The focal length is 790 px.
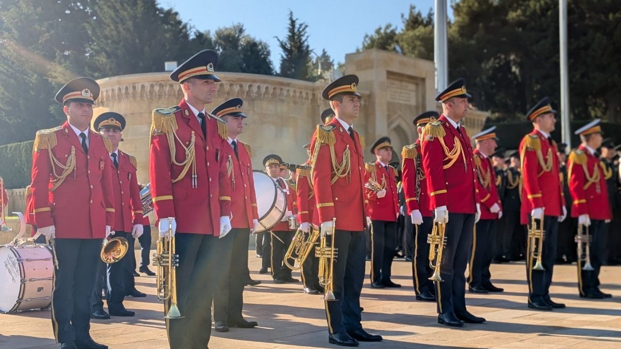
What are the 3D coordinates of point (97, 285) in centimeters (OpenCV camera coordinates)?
(-229, 119, 848)

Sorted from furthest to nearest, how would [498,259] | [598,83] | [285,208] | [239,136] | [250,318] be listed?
1. [598,83]
2. [239,136]
3. [498,259]
4. [285,208]
5. [250,318]

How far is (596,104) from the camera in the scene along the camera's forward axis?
45.1 m

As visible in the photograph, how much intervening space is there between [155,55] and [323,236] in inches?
1472

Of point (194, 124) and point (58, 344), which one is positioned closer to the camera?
point (194, 124)

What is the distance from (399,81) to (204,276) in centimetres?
2205

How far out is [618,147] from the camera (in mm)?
17844

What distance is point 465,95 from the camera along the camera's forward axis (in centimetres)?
788

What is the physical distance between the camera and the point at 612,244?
1541 cm

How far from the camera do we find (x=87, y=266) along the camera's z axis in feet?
21.7

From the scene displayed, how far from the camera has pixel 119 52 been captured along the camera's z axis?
41875 millimetres

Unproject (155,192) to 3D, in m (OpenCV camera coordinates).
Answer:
(-1.05, 0.12, 5.36)

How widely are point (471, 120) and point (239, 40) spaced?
27.5 m

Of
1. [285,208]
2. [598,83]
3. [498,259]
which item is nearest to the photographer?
[285,208]

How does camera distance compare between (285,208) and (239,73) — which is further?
(239,73)

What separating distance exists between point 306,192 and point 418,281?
181 cm

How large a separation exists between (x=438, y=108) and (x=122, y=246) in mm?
22231

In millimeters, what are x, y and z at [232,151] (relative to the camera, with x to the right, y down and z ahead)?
(-678, -201, 6883)

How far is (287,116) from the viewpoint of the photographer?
24703mm

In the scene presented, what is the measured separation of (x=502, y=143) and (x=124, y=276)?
32.6 metres

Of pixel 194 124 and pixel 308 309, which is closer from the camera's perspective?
pixel 194 124

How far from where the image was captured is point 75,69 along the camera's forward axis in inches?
1688

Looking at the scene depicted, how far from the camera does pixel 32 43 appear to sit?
147 ft
